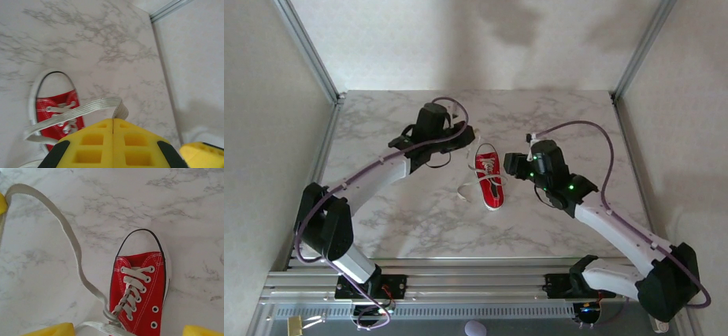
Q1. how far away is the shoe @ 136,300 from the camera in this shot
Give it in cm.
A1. 25.9

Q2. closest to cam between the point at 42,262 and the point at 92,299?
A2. point at 92,299

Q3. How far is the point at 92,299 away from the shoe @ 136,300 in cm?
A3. 10.9

